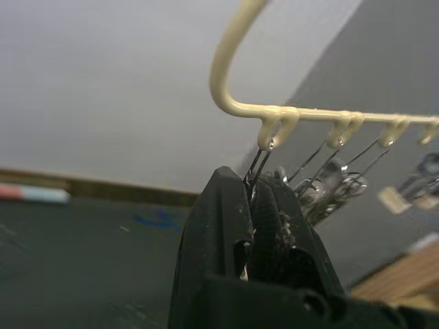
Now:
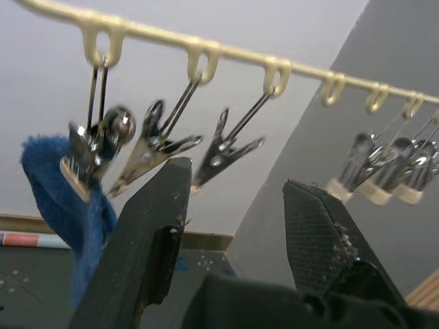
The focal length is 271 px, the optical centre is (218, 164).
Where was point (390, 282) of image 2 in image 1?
on the gripper
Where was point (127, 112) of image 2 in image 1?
moved
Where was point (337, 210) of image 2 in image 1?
on the gripper
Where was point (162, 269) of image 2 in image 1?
on the gripper
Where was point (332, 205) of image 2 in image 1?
on the gripper
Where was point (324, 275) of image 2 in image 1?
on the gripper
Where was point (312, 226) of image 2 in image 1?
on the gripper
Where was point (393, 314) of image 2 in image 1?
on the gripper
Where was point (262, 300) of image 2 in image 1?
on the gripper
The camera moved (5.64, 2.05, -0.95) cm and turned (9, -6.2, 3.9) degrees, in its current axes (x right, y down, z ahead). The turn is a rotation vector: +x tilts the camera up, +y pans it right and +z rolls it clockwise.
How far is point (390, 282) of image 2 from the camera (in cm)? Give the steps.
In image 1: it moves with the camera, so can't triangulate
Depth by eye ≈ 6.2 cm
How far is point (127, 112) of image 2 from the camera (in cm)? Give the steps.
In image 1: it moved, so can't triangulate
Depth by eye ≈ 14.6 cm
